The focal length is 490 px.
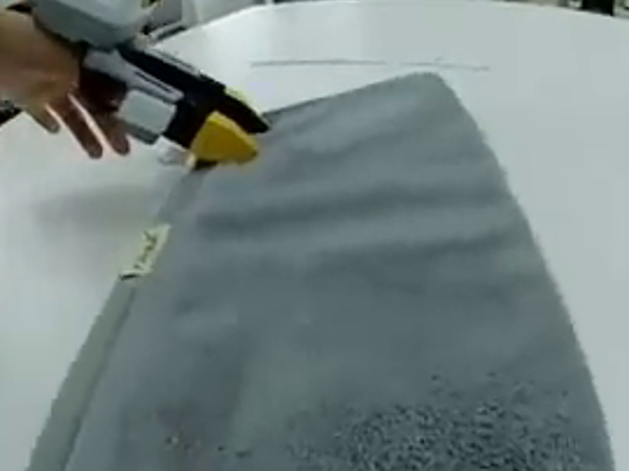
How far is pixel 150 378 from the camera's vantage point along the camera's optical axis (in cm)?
15.8

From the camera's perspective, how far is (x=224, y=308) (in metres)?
0.19

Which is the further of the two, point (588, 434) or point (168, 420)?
point (168, 420)

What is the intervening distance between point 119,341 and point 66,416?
0.125ft

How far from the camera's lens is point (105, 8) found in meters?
0.25

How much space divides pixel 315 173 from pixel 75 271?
14.9cm

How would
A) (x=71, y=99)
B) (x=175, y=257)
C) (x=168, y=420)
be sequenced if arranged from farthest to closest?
(x=71, y=99)
(x=175, y=257)
(x=168, y=420)

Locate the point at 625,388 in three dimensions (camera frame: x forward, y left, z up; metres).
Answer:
(0.144, -0.111, -0.050)

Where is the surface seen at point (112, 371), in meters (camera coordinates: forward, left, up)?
(0.171, 0.077, -0.049)

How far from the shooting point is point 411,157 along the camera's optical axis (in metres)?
0.27

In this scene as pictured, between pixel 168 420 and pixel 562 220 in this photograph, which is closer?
pixel 168 420

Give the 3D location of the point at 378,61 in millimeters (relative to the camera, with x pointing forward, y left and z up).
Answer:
(536, -70, 200)

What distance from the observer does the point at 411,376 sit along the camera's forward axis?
14.0cm

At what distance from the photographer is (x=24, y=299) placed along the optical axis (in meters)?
0.25

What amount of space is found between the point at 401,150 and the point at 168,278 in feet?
0.48

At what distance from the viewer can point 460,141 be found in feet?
0.90

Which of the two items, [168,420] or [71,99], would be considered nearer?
[168,420]

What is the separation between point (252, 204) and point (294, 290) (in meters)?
0.08

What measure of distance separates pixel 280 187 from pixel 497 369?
0.16 m

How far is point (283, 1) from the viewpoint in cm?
271.2

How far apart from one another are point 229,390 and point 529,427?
9.1 centimetres

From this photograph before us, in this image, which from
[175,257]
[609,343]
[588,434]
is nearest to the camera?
[588,434]

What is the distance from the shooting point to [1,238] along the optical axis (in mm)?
333
